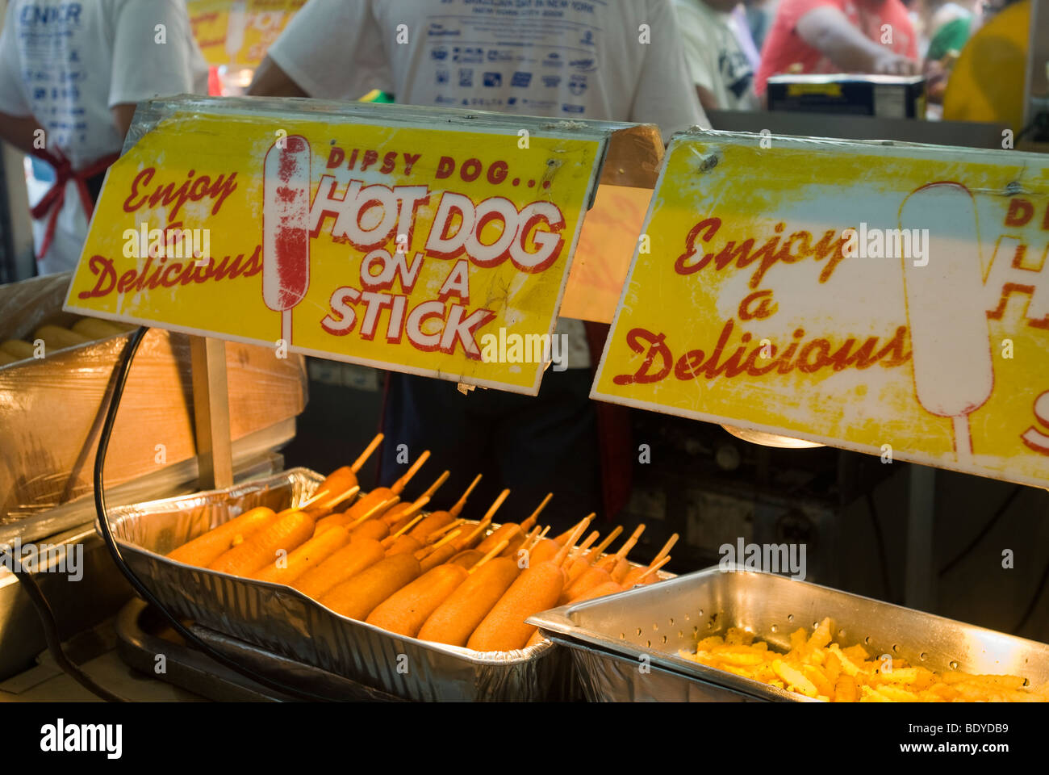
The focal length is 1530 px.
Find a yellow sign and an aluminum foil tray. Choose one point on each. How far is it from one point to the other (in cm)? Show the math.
Yellow sign: at (347, 232), depth ≈ 130.6 cm
Aluminum foil tray: at (310, 620), depth ≈ 137.5 cm
Difference across the image ≈ 34.4 cm
Depth difference = 137.5 - 130.6 = 6.9 cm
Straight-line distance = √(difference across the image² + depth difference²) = √(34.4² + 6.9²) = 35.1 cm
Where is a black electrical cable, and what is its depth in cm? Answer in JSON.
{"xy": [116, 550], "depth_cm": 147.2}
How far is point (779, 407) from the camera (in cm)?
113.3
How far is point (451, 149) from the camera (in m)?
1.293
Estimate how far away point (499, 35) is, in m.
2.114
